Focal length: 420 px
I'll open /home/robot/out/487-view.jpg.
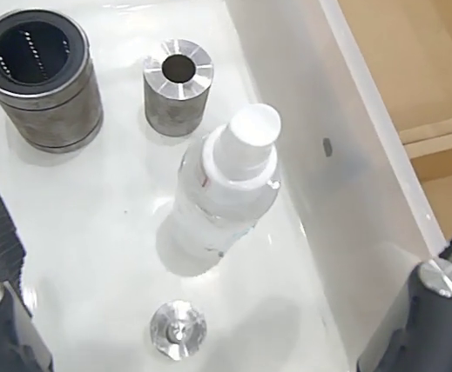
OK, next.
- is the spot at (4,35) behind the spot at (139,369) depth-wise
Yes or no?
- No.
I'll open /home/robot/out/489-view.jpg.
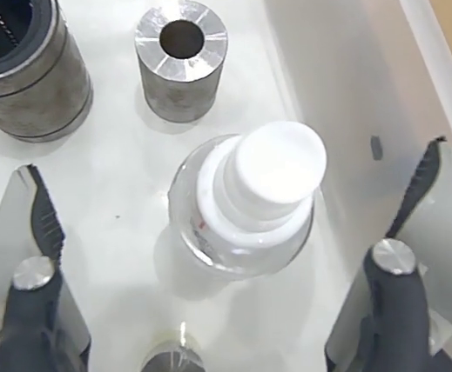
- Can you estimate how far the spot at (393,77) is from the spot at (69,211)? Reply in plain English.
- The distance separating the spot at (69,211) and the spot at (393,77) is roughly 153 mm.
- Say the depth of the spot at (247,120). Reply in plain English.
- From where the picture was taken, the spot at (247,120) is about 216 mm away.
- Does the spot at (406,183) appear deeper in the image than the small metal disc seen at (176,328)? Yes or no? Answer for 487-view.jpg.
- No.
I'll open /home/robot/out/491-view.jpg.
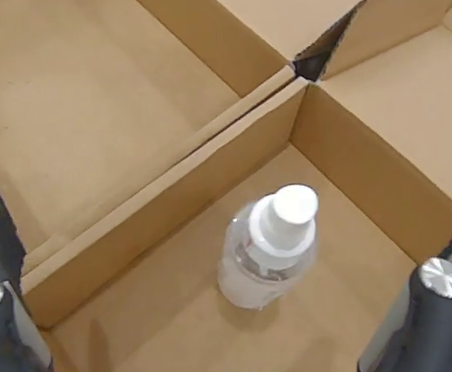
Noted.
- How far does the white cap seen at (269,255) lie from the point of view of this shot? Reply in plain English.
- The distance from the camera to the white cap seen at (269,255) is 160 mm.
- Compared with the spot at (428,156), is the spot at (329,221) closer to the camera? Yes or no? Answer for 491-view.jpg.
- No.
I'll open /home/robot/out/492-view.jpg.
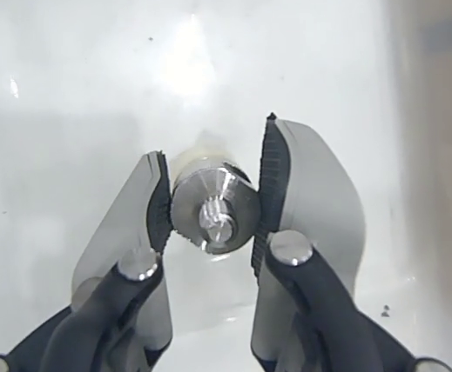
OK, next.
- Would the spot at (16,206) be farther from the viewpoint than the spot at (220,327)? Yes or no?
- No.
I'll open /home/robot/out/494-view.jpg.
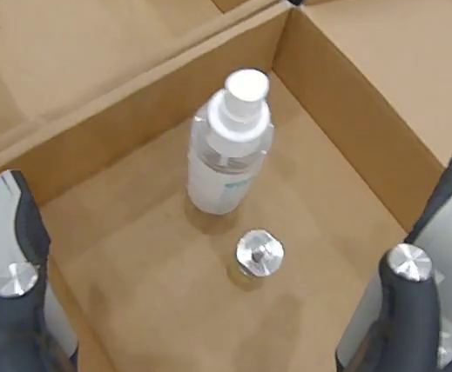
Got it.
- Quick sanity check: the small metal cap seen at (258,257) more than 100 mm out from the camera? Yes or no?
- Yes.
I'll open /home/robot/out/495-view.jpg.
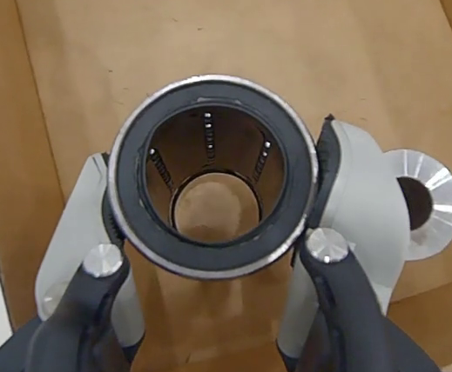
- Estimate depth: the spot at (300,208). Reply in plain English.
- The spot at (300,208) lies at roughly 103 mm from the camera.
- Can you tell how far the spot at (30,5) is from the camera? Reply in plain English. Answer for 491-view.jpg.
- The image puts the spot at (30,5) at a depth of 345 mm.
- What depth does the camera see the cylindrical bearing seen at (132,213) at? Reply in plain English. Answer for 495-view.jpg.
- The cylindrical bearing seen at (132,213) sits 104 mm from the camera.
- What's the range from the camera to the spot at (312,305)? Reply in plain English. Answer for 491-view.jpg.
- Looking through the camera, the spot at (312,305) is about 261 mm away.
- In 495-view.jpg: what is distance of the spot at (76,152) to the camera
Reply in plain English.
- The z-distance from the camera to the spot at (76,152) is 188 mm.
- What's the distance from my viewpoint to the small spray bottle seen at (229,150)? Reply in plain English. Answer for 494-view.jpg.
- The small spray bottle seen at (229,150) lies at roughly 179 mm from the camera.
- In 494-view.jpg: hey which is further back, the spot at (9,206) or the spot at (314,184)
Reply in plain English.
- Comparing the spot at (314,184) and the spot at (9,206), the more distant object is the spot at (314,184).
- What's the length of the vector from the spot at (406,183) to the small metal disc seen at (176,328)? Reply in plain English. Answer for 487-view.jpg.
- The segment joining the spot at (406,183) and the small metal disc seen at (176,328) has a length of 141 mm.
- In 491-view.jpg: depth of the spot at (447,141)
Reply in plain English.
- The distance from the camera to the spot at (447,141) comes out to 249 mm.
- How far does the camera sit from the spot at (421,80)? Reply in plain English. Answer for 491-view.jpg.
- Looking through the camera, the spot at (421,80) is about 285 mm away.
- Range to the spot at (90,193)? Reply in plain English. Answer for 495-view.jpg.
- Along the camera's viewing axis, the spot at (90,193) is 108 mm out.
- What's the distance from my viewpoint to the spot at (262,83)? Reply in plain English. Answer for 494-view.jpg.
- The spot at (262,83) lies at roughly 150 mm from the camera.
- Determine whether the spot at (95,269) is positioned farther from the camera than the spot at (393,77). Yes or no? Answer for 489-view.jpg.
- Yes.
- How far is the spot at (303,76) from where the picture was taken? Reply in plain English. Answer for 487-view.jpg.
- The camera is separated from the spot at (303,76) by 223 mm.
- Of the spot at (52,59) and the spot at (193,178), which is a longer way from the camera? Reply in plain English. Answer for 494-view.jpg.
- For the spot at (52,59) versus the spot at (193,178), the deeper object is the spot at (52,59).
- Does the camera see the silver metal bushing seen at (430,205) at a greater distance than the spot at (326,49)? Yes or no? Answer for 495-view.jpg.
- No.
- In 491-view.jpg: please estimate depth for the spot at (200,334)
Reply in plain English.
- Measured from the camera, the spot at (200,334) is 252 mm away.
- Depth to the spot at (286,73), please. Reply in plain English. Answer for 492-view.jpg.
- The z-distance from the camera to the spot at (286,73) is 170 mm.
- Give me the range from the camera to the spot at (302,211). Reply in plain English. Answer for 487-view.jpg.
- The spot at (302,211) appears at a camera distance of 256 mm.
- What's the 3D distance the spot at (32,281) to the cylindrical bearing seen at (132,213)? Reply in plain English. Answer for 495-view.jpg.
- The 3D distance between the spot at (32,281) and the cylindrical bearing seen at (132,213) comes to 58 mm.
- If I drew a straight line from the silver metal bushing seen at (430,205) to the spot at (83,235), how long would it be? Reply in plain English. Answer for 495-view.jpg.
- The 3D distance between the silver metal bushing seen at (430,205) and the spot at (83,235) comes to 109 mm.
